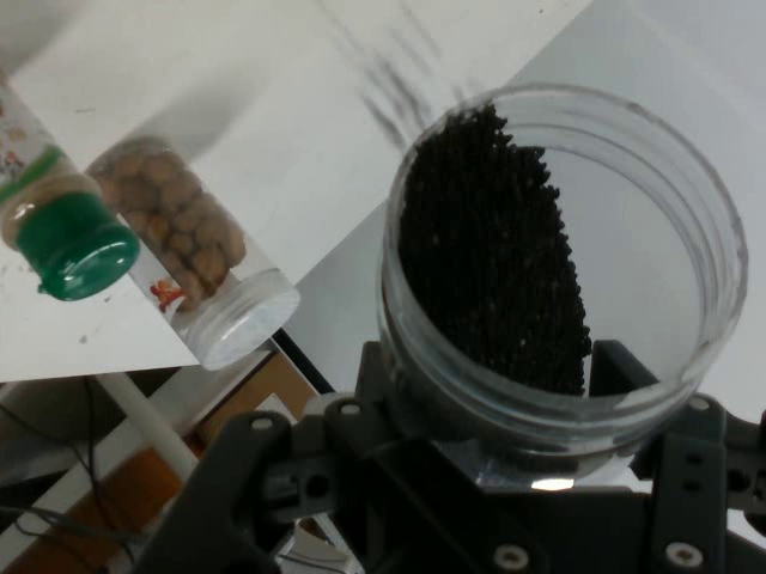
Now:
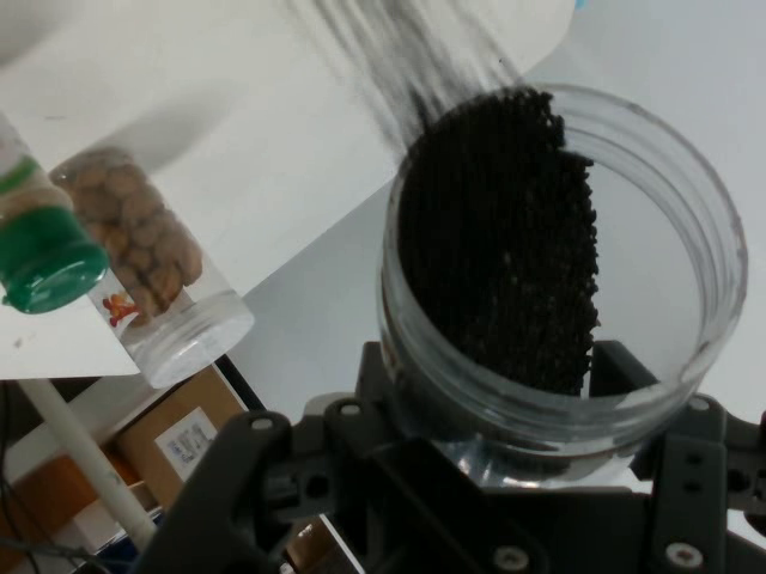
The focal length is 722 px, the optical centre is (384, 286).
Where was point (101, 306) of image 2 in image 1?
[149, 294]
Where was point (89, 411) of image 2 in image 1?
[170, 404]
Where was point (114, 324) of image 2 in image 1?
[163, 310]
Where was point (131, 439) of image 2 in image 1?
[212, 428]
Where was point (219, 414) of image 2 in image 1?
[293, 399]
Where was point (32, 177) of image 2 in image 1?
[58, 165]
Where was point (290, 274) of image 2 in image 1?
[348, 256]
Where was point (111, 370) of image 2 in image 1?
[179, 360]
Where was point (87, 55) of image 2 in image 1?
[108, 43]
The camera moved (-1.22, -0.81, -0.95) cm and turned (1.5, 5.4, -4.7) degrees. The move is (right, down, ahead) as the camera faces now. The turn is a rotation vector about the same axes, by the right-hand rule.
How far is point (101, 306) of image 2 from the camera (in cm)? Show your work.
Match in image 1: (149, 294)
Lens distortion: small
With the camera's turn undone = (149, 294) rotated by (-1.5, -5.4, 4.7) degrees = (70, 291)
Parallax in x = 70 − 101 = -31 px
Pixels from centre = 70 − 384 = -314 px
Depth = (focal length × move right − pixels from centre × move ahead) ÷ parallax = (722 × (-1.22) − (-314) × (-0.95)) ÷ (-31) = (-880.84 − 298.3) ÷ (-31) = -1179.14 ÷ (-31) = 38.0 cm
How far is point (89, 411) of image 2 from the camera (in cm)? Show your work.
Match in image 1: (170, 404)
Lens distortion: small
With the camera's turn undone = (170, 404) rotated by (-1.5, -5.4, 4.7) degrees = (82, 406)
Parallax in x = 82 − 89 = -7 px, too small to triangulate
Depth by eye ≈ 119.7 cm
